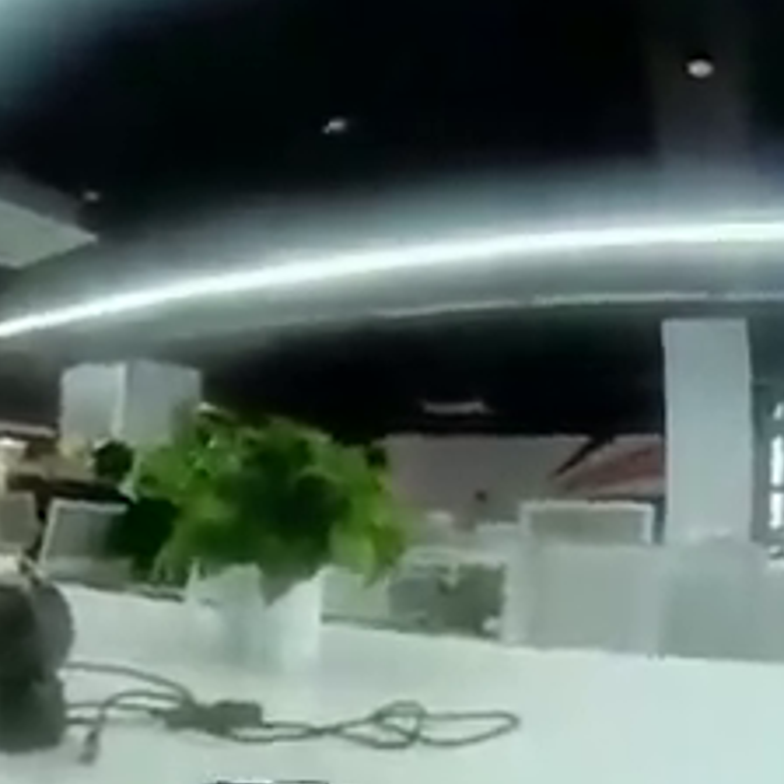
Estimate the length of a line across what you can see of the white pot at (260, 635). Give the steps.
Actual size ≈ 13.1 cm
Opposite edges: (218, 619), (320, 619)
Size in pixels = 320 − 218 = 102 px
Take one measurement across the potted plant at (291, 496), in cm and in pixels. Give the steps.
Actual size ≈ 24.5 cm
Opposite edges: (200, 583), (344, 446)
Size in pixels = √((344 − 200)² + (583 − 446)²) = 199 px
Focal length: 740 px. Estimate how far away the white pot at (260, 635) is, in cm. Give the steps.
Depth = focal length × actual size ÷ size in pixels = 740 × 13.1 ÷ 102 = 95.0 cm
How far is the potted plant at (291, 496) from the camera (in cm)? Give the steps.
Depth = focal length × actual size ÷ size in pixels = 740 × 24.5 ÷ 199 = 91.1 cm
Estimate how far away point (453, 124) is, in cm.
280.5
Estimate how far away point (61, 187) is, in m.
3.36
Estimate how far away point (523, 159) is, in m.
3.00
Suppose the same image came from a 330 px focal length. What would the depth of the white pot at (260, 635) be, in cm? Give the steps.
Depth = focal length × actual size ÷ size in pixels = 330 × 13.1 ÷ 102 = 42.4 cm
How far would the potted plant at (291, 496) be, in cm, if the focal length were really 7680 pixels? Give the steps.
Depth = focal length × actual size ÷ size in pixels = 7680 × 24.5 ÷ 199 = 945.5 cm
